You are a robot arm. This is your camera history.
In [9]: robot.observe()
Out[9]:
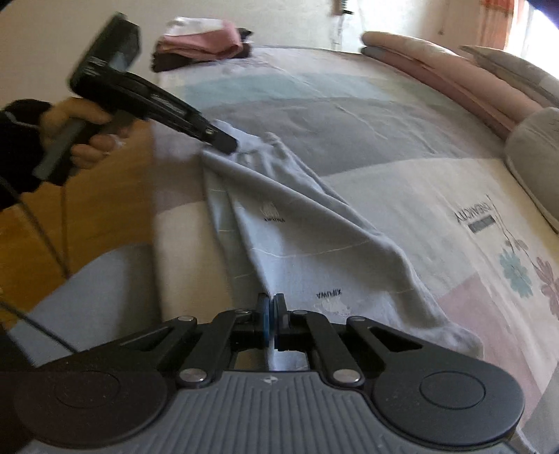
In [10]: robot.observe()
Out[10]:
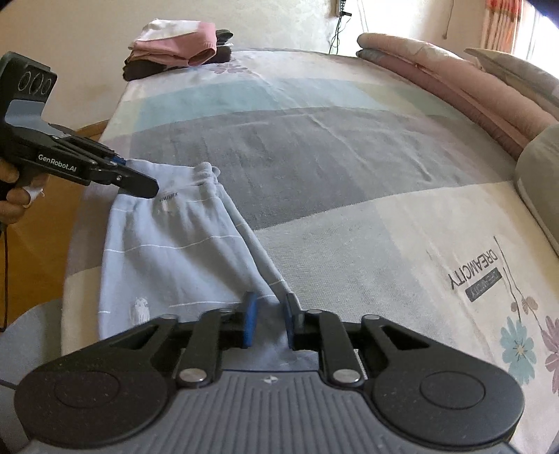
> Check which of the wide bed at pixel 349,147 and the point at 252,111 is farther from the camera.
point at 252,111
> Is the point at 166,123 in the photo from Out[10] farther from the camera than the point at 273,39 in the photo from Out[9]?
no
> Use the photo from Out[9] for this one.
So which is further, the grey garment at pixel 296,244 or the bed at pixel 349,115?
bed
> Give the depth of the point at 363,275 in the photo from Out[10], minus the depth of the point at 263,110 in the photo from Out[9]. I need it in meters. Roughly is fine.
-0.20
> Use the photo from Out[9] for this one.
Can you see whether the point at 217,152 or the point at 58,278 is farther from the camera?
point at 58,278
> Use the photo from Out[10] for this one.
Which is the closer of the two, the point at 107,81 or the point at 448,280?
point at 448,280
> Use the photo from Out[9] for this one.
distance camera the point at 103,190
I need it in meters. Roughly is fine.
1.03
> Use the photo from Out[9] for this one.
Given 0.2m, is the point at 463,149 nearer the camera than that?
no
